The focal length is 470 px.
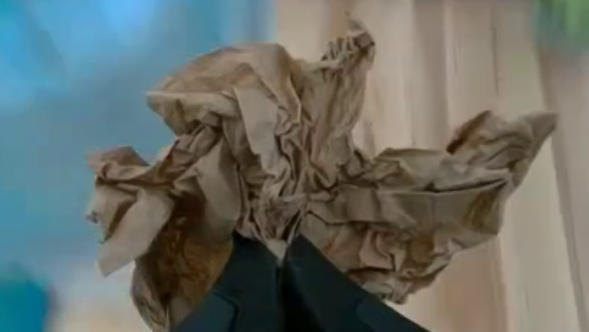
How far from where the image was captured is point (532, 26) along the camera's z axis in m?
0.532

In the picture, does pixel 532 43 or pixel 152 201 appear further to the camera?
pixel 532 43

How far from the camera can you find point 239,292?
0.241 ft

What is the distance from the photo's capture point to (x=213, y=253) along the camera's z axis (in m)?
0.108

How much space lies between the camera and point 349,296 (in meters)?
0.074

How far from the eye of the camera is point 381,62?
510 millimetres

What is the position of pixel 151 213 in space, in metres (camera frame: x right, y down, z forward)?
(-0.033, 0.011, 0.103)

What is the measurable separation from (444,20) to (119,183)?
50.9 centimetres

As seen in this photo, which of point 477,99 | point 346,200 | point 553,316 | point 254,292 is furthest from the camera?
point 477,99

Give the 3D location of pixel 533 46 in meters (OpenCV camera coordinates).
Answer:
(0.244, -0.123, 0.517)

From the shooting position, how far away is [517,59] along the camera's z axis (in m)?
0.508

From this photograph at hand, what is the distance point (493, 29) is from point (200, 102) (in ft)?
1.656

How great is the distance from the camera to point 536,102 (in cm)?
47.8

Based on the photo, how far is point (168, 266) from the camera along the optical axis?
11.0 cm

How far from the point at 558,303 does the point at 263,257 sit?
361 millimetres

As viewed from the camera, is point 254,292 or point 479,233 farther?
point 479,233

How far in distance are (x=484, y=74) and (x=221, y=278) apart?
1.573 feet

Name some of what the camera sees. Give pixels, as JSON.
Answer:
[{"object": "crumpled brown paper wad", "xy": [305, 188]}]
